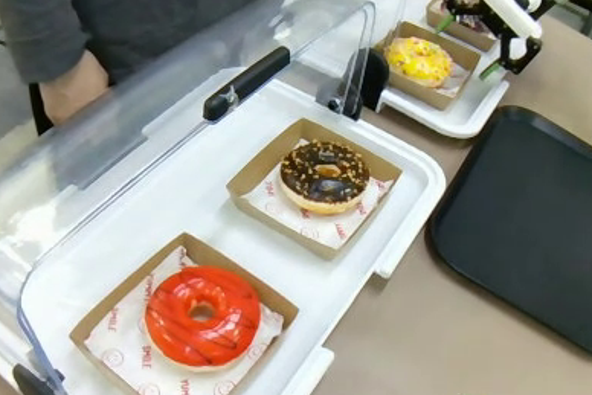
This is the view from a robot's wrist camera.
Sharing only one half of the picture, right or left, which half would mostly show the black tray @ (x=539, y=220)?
Right.
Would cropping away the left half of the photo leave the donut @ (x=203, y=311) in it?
No.
